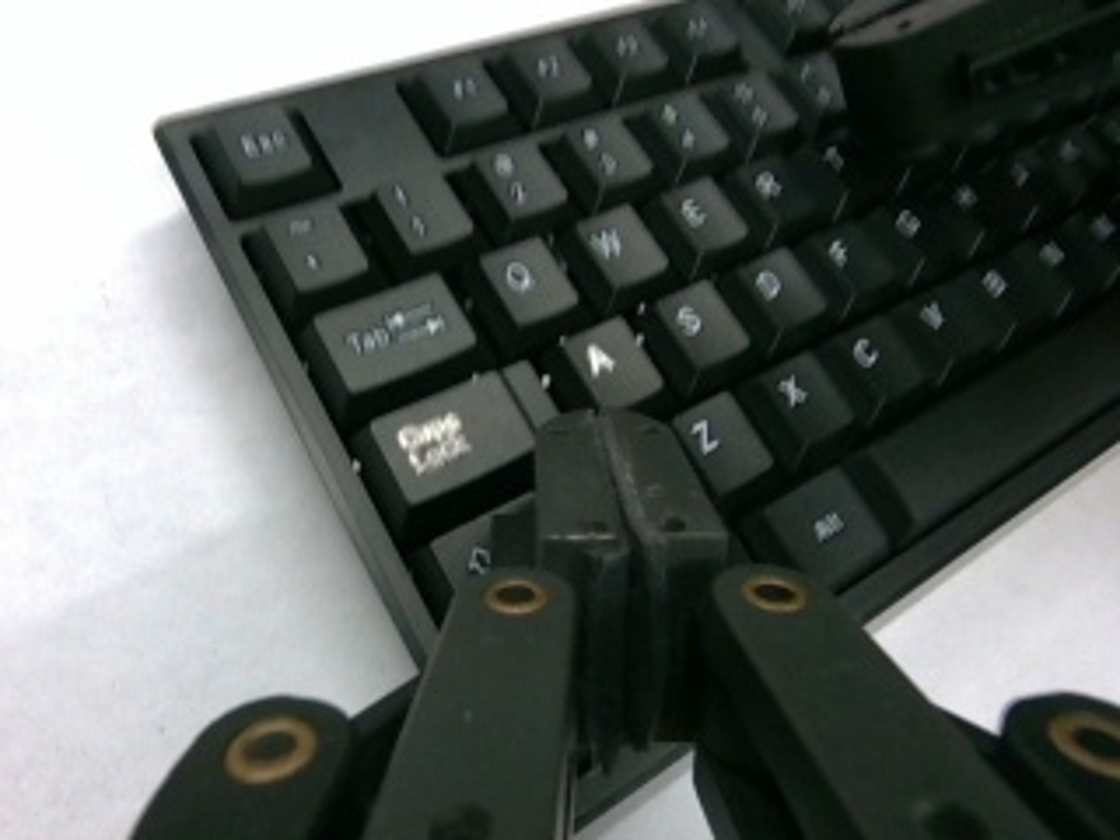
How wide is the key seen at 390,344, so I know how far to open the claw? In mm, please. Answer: 17 millimetres.
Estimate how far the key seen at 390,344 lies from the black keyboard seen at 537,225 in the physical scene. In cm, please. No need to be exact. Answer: 4 centimetres.
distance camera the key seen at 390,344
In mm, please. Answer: 116 millimetres.
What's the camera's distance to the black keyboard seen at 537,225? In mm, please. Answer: 133 millimetres.
